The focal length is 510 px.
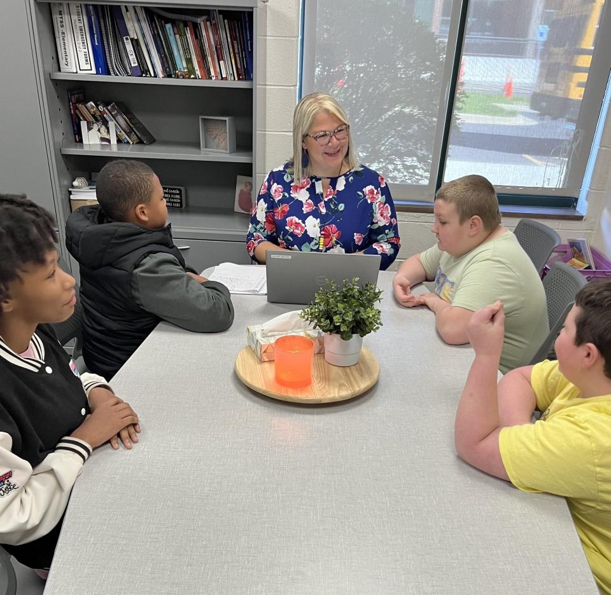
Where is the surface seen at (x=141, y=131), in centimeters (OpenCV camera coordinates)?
(-95, -96, 295)

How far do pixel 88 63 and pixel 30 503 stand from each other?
244 cm

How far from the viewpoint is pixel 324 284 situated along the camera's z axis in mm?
1614

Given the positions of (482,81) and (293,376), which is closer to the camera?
(293,376)

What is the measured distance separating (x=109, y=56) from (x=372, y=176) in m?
1.56

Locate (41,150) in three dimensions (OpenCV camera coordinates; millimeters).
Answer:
(-1379, -768, 2658)

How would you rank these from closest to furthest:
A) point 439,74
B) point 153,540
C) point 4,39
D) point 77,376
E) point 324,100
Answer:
point 153,540 < point 77,376 < point 324,100 < point 4,39 < point 439,74

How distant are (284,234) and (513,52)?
1836 mm

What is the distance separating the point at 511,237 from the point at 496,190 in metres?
1.67

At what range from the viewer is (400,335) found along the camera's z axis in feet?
4.99

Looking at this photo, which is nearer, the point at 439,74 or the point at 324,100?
the point at 324,100

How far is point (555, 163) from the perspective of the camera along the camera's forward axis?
314 cm

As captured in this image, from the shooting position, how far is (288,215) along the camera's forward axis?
215 centimetres

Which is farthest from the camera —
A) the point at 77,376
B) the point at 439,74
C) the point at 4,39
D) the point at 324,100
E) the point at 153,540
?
the point at 439,74

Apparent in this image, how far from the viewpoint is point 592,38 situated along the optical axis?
2877 mm

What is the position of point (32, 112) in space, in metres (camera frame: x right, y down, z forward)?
(-1.39, -0.94, 2.59)

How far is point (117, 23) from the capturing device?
2.60 m

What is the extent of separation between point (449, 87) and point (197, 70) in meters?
1.42

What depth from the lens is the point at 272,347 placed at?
1298 millimetres

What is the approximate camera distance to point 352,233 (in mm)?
2141

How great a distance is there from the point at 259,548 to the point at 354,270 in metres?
0.92

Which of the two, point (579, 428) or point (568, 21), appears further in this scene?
point (568, 21)

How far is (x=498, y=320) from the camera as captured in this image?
1.03 metres
